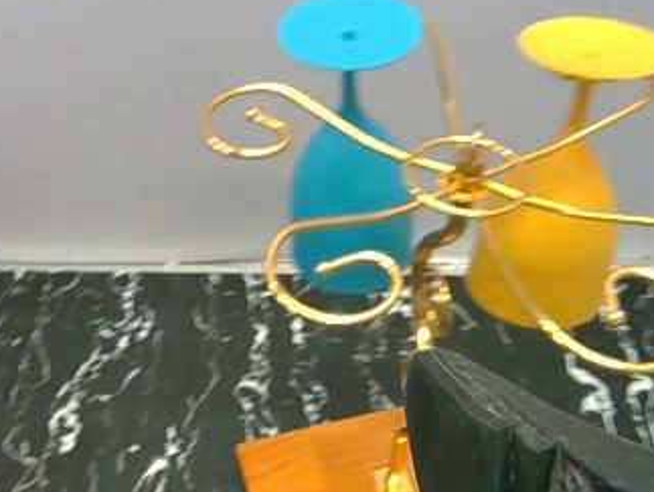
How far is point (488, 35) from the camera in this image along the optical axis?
654 millimetres

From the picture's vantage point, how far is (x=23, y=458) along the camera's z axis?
611 mm

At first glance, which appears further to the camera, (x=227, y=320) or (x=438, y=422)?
(x=227, y=320)

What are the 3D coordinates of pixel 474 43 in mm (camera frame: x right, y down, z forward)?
(114, -160, 657)

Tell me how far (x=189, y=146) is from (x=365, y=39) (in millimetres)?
321

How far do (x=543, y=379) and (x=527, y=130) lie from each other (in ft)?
0.698

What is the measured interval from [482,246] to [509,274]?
3.0 cm

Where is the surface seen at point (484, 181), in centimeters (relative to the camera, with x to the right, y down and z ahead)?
(7.2, -3.0, 38.4)

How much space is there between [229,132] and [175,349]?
198 mm

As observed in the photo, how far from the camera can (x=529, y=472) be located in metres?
0.100

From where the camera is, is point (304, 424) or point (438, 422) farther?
point (304, 424)

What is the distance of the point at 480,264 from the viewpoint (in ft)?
1.693

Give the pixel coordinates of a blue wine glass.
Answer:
[353,167]

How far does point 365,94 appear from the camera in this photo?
68.3cm

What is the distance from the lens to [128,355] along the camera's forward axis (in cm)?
68.9

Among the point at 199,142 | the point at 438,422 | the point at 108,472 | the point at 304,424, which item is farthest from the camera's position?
the point at 199,142

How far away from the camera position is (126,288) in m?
0.746

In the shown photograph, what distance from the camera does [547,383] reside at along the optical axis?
2.267ft

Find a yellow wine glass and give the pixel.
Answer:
(547, 221)
